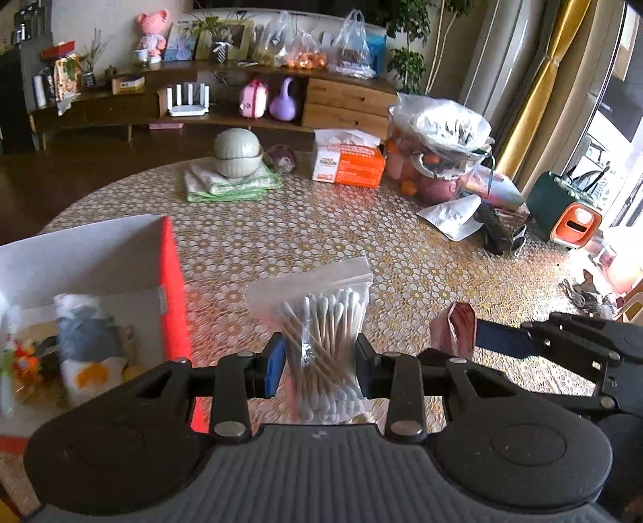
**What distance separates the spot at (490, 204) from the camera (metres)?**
0.614 metres

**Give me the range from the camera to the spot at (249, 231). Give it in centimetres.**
42.5 centimetres

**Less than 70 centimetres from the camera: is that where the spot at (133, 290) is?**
yes

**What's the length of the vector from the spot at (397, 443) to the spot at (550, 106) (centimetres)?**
183.2 centimetres

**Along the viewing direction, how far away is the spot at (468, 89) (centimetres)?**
134.1 centimetres

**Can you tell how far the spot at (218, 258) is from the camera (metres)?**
0.379 metres

